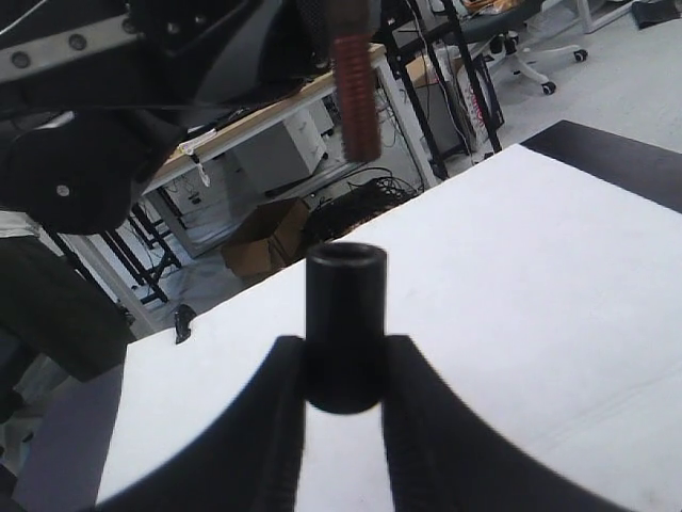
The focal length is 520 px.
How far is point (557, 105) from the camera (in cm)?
248.2
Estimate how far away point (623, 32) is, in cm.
287.6
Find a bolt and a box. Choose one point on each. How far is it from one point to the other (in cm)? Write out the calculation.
Bolt: at (19, 59), depth ≈ 13.8 cm
Box: at (263, 245), depth ≈ 203.5 cm
Offset in the image plane ≈ 24.6 cm
Depth offset = 203.5 - 13.8 = 189.7 cm
Total distance = sqrt(offset in the image plane^2 + depth offset^2) = sqrt(24.6^2 + 189.7^2) = 191.3 cm
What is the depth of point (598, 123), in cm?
216.2
